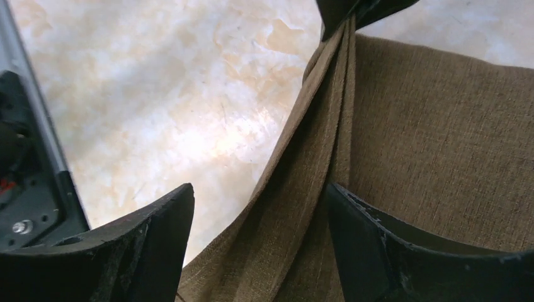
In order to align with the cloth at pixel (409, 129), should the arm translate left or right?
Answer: Right.
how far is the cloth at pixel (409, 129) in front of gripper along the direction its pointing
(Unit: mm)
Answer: 51 mm.
